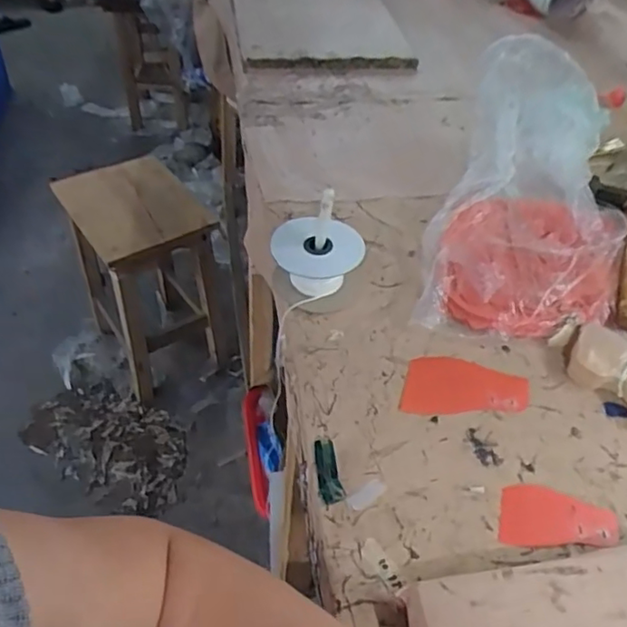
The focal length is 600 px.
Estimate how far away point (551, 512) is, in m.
0.462
